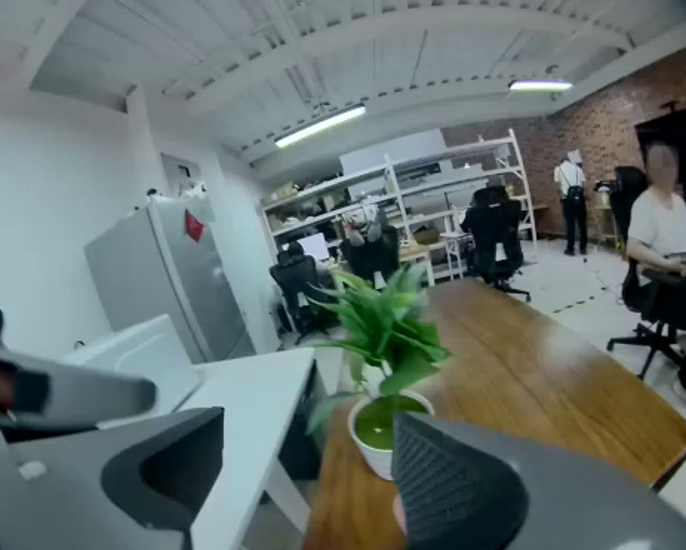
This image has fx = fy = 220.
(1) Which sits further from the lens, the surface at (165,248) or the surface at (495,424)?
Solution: the surface at (165,248)
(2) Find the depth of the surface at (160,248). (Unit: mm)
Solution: approx. 736 millimetres
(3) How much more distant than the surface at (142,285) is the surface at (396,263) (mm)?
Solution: approx. 1269 millimetres
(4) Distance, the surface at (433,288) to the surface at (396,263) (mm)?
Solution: approx. 1005 millimetres
